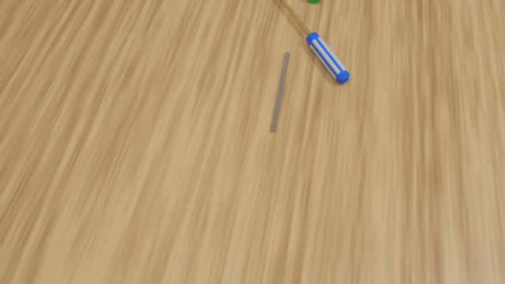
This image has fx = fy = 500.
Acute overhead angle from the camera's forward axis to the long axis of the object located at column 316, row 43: 25°
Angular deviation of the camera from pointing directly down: 35°
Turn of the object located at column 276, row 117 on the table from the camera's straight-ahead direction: 10°
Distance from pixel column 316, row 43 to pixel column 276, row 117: 0.08 metres
